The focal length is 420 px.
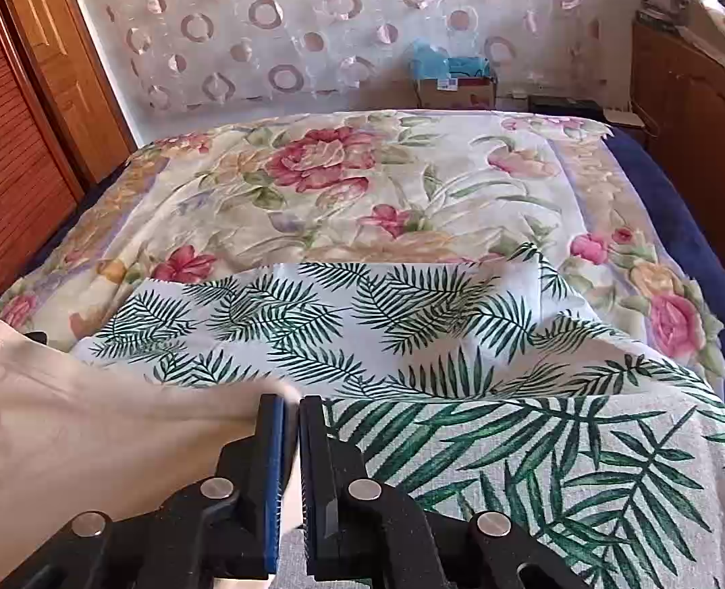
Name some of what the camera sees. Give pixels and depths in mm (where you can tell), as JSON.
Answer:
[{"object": "flowered quilt", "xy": [363, 187], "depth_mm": 875}, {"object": "palm-leaf print cloth", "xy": [498, 382]}]

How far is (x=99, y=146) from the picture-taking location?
64.83 inches

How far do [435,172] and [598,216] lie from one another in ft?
1.203

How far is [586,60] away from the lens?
135.4 centimetres

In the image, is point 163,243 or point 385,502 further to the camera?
point 163,243

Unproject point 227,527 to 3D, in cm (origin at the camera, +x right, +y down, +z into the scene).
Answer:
(-2.4, 4.4, 6.8)

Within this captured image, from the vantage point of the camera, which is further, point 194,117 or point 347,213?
point 194,117

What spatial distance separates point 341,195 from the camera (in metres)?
0.860

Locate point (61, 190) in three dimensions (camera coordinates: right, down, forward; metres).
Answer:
(-0.890, -0.329, 1.008)

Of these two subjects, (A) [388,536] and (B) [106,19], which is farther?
(B) [106,19]

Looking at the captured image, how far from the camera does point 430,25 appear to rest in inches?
54.78

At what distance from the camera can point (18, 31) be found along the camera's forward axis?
2.579 ft

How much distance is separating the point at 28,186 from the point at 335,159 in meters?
0.864

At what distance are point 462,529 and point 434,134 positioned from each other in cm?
108.4

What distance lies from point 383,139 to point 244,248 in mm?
508

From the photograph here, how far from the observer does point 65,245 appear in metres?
0.843

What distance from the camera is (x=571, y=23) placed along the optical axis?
4.153 feet

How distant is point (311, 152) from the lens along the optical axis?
1.024m
